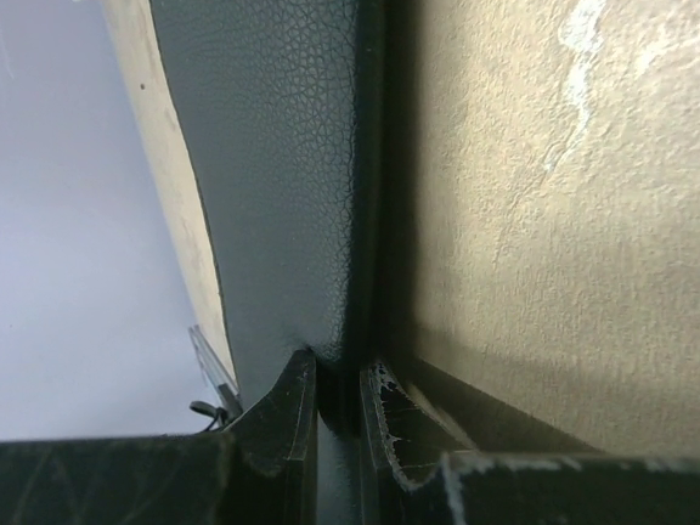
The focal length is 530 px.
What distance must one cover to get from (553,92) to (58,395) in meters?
0.766

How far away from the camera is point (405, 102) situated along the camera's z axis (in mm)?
111

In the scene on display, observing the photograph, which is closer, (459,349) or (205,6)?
(459,349)

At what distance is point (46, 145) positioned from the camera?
0.640 meters

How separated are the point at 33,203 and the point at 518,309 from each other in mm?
692

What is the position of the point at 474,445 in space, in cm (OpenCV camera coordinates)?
(3.1, 4.5, 12.8)

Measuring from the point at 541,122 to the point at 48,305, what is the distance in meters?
0.722

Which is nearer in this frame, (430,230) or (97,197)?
(430,230)

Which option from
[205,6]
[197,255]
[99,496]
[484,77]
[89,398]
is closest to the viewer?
[99,496]

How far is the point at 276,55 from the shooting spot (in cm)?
12.4

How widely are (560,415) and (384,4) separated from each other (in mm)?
84

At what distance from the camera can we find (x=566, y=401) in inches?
3.66

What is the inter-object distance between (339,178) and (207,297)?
0.441 m

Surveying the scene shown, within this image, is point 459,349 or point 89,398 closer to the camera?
point 459,349

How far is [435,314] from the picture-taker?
0.126 m

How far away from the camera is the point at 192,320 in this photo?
0.753m

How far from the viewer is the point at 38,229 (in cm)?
64.9

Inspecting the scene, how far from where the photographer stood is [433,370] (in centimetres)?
13.6

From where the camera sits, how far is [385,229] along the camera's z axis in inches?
5.35

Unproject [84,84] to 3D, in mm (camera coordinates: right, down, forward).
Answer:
(-326, -218, 648)

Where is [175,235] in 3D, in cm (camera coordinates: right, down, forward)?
(-21.0, -3.3, 63.5)

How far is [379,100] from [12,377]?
0.725 metres

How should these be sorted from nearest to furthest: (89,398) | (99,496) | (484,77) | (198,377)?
(99,496) → (484,77) → (89,398) → (198,377)
